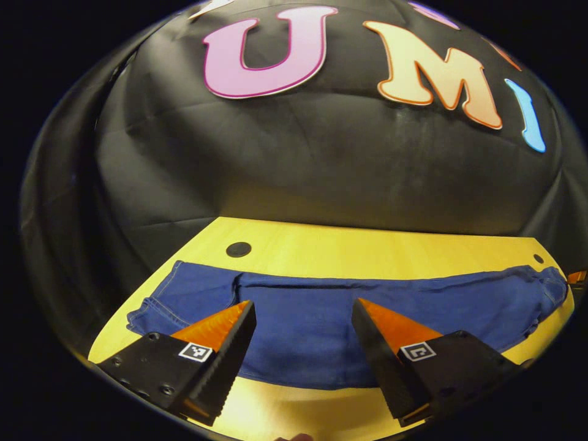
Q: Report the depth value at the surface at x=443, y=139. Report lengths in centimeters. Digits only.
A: 27.8
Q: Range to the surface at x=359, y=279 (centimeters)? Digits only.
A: 28.4
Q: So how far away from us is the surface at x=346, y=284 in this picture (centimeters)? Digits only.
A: 27.6
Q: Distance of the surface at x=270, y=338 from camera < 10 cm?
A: no
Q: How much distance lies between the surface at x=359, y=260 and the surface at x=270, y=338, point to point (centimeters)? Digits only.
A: 23.2
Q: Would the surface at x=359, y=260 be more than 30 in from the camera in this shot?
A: no
